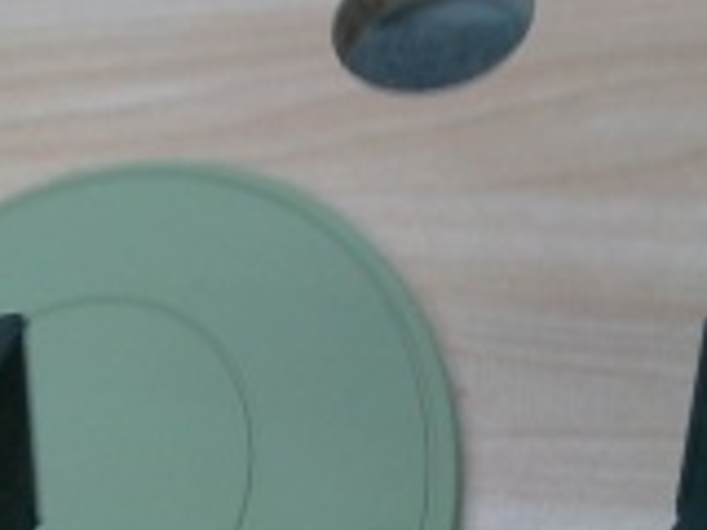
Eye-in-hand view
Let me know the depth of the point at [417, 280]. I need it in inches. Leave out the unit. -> 8.1
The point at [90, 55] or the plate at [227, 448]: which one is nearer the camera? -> plate at [227, 448]
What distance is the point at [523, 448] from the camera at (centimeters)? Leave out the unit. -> 18.1
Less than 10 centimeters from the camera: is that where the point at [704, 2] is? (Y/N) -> N.
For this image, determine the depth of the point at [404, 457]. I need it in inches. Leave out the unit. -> 7.3
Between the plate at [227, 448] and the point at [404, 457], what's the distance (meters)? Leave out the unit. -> 0.036
